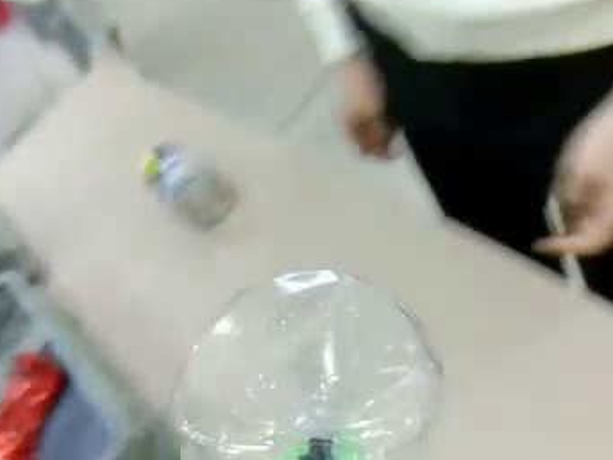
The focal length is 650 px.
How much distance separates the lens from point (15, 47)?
3.87 meters

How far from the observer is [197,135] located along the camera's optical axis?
76.1 cm

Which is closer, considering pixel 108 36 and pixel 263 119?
pixel 108 36

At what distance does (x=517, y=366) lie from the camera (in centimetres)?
42.7

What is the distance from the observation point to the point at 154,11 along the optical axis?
3.37m

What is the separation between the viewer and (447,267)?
0.50 m

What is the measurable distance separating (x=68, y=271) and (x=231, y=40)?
7.419ft

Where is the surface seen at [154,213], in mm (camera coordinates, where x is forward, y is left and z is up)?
(704, 166, 19)

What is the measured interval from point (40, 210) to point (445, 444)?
2.074 feet

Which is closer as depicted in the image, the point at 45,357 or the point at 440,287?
the point at 440,287

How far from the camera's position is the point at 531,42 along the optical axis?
49.4 centimetres

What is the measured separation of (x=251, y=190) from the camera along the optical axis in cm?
65.8

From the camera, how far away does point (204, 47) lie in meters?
2.85

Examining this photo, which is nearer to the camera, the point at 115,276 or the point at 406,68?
the point at 406,68

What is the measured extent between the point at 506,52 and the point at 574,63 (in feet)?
0.19

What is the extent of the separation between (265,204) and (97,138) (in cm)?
35.9

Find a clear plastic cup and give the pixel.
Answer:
(306, 378)

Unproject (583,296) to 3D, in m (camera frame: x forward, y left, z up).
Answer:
(0.436, -0.197, -0.044)
